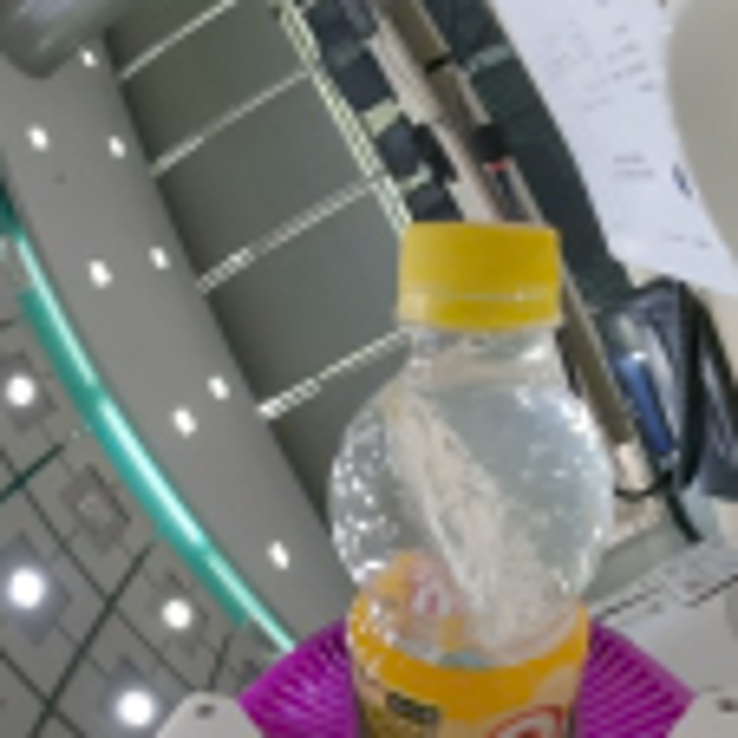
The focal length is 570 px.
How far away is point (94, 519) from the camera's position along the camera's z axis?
2.676 m

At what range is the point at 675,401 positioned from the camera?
39.7cm

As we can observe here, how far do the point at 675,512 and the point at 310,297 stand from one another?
3.980 metres

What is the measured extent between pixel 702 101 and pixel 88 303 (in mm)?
3924

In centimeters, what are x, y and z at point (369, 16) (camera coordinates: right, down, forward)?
(-4.1, -99.9, 139.9)

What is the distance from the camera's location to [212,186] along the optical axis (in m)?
5.304

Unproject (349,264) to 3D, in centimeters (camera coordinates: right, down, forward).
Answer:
(-19.5, -95.0, 515.0)

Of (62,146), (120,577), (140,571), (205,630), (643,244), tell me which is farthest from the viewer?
(62,146)

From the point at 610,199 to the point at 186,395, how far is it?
4.142 metres

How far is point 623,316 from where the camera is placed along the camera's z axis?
43.3 centimetres

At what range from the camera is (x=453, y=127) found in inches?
54.54

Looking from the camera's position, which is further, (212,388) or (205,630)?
(212,388)

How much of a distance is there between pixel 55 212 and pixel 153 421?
1659 millimetres

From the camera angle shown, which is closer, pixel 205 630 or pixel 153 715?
pixel 153 715

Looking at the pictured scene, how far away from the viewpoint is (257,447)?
489.7cm

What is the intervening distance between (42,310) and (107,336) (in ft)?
1.685

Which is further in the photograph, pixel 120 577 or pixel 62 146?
pixel 62 146

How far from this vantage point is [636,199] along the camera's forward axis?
0.337m

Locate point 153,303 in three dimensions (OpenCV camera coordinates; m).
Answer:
(-1.753, -0.532, 4.361)

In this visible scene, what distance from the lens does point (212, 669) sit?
2.816 meters

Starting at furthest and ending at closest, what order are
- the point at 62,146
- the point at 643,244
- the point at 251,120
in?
the point at 251,120, the point at 62,146, the point at 643,244

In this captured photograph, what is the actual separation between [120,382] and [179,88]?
11.555ft

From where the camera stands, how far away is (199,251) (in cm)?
539.1
